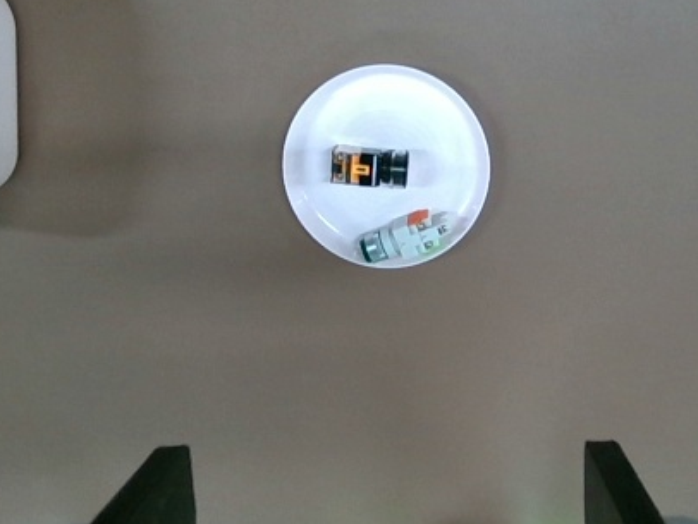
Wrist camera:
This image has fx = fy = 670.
### The point at x=100, y=461: less than 30 centimeters from camera? True or false?
false

### Which would the camera see as farther away: the point at x=229, y=134 or the point at x=413, y=492?
the point at x=413, y=492

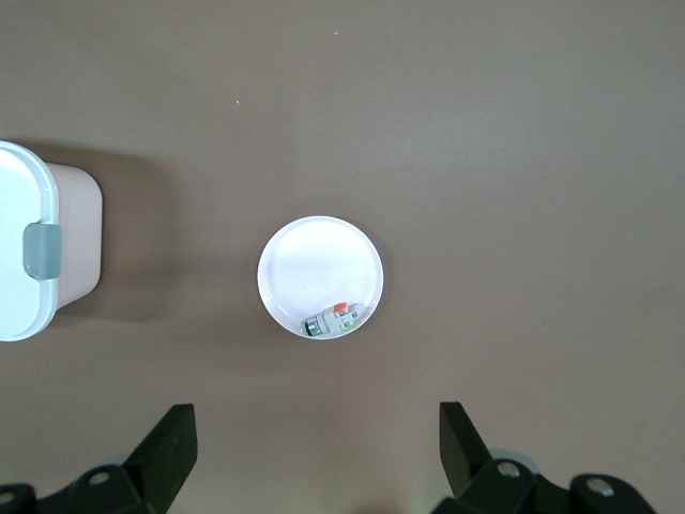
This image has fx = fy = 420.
### The point at x=109, y=288: less than 100 centimeters from camera? True or false?
true

